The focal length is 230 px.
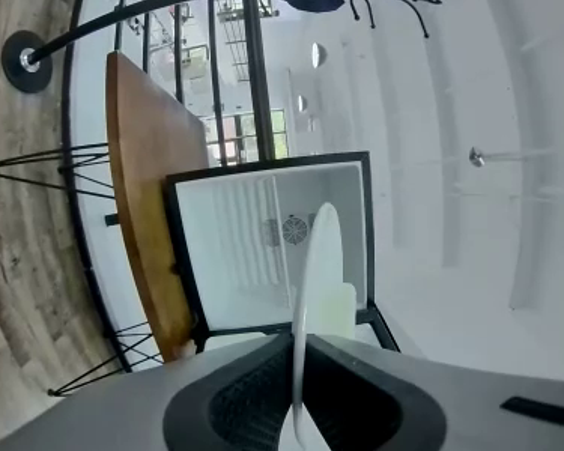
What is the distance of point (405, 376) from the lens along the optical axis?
0.060 metres

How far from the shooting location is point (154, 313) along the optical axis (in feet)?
1.567

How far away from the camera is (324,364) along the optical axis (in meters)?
0.081

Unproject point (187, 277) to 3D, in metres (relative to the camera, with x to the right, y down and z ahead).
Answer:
(-0.277, 0.150, 0.629)

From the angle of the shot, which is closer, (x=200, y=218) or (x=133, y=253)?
(x=133, y=253)

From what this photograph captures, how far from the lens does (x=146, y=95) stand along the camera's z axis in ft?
1.751

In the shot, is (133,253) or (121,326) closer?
(133,253)

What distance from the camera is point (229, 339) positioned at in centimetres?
62.5

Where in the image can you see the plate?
[318,271]

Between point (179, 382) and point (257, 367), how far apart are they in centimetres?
2.8

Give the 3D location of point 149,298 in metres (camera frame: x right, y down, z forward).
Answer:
(-0.306, 0.166, 0.472)

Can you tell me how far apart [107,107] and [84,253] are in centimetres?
109.1

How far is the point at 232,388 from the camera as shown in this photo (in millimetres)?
65

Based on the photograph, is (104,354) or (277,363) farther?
(104,354)

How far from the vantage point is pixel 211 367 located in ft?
0.239

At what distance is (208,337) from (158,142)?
597mm

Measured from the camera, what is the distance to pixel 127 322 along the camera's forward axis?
4.216ft

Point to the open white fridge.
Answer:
[265, 238]

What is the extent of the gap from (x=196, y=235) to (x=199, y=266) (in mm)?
92
